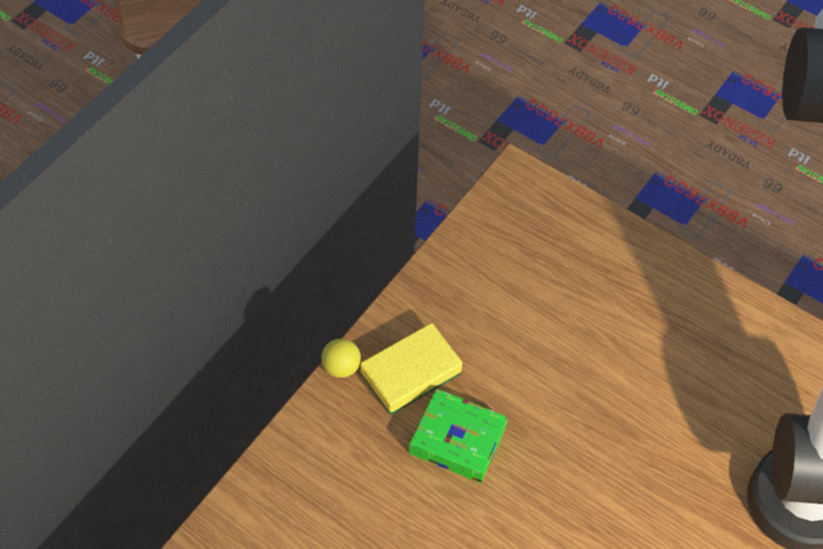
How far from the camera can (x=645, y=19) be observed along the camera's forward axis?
100.56 inches

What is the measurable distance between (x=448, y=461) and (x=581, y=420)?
160 millimetres

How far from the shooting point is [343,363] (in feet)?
4.601

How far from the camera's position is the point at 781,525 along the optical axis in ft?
4.320

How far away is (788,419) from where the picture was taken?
126.8 cm

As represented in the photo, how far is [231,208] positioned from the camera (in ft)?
4.557

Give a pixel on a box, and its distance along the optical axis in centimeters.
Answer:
[458, 436], 136.9 centimeters

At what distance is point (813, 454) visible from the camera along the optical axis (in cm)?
123.3

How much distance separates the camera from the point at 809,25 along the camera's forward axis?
100.59 inches

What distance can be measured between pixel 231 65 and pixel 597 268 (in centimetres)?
52.1

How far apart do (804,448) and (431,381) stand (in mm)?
396

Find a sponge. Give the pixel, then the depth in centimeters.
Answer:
(411,368), 141.2 centimeters

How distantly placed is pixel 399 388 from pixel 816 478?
43.9 centimetres

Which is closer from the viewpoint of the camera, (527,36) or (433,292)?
(433,292)

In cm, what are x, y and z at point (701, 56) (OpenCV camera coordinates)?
(56.2, -42.3, 250.6)

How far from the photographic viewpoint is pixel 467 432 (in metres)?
1.371

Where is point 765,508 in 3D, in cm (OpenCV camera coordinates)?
(36.4, 24.0, 132.6)

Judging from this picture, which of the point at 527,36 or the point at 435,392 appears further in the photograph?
the point at 527,36

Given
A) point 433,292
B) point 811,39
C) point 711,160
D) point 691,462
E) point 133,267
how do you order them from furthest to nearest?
point 711,160 > point 433,292 > point 691,462 > point 133,267 > point 811,39
